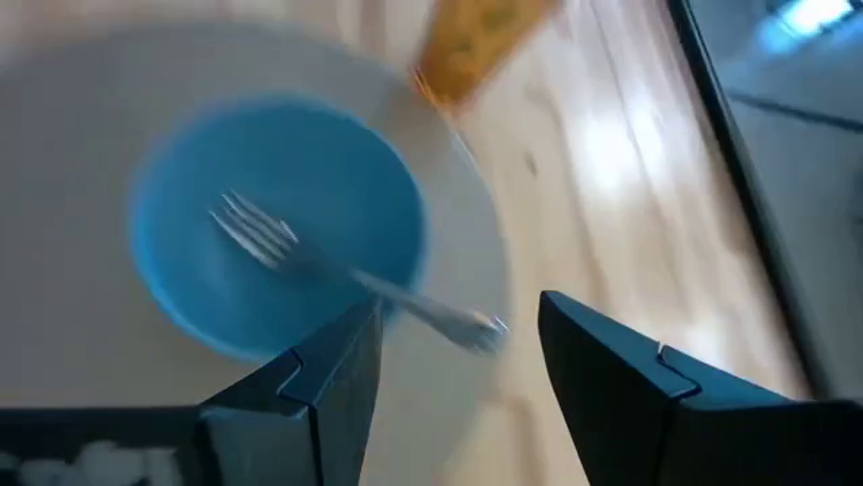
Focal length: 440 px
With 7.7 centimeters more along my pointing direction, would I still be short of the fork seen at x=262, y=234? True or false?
true

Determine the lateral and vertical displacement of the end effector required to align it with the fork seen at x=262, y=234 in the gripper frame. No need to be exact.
left: 12 centimeters, then down: 4 centimeters

